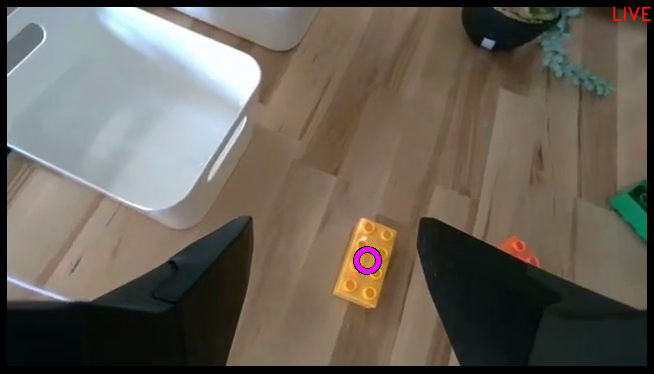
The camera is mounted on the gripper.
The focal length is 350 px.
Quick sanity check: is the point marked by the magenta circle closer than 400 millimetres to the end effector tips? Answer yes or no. yes
